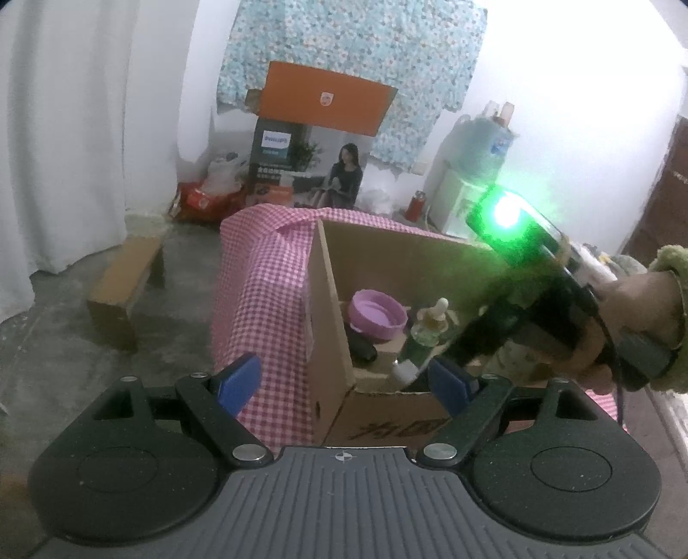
Depth order question: does pixel <261, 348> come after the box at <387, 426> going away from the camera? Reply YES or NO.

YES.

Tell me how far into the scene pixel <587, 299> sits, measured from the camera. Use centimeters.

14.7 centimeters.

distance camera pixel <291, 357>
Use centimeters.

31.1 centimeters.

